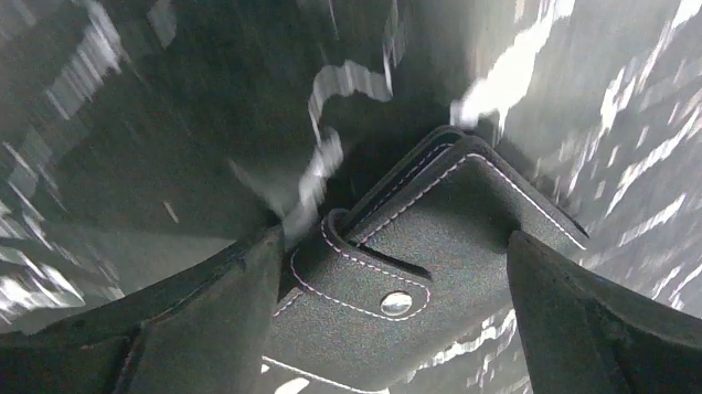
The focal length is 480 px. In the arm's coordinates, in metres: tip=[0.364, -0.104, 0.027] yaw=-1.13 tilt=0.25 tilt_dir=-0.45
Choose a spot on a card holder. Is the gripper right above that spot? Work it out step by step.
Card holder: pixel (443, 227)
Spot straight below the gripper: (392, 239)
Gap right in the picture ~ 0.016 m
Gap up in the picture ~ 0.006 m
Picture right, in the arm's axes = (cos(yaw), sin(yaw)) = (cos(-1.13), sin(-1.13)) = (0.427, -0.904)
Picture up, in the arm's axes = (-sin(yaw), cos(yaw)) = (0.904, 0.427)
Move = gap right * picture right + gap up * picture up = 0.016 * (0.427, -0.904) + 0.006 * (0.904, 0.427) = (0.012, -0.012) m
New position = tip + move = (0.364, -0.104) + (0.012, -0.012) = (0.376, -0.116) m
Distance to move = sqrt(0.012**2 + (-0.012)**2) = 0.017 m
Lined up (within 0.02 m)? 0.017 < 0.02, so yes
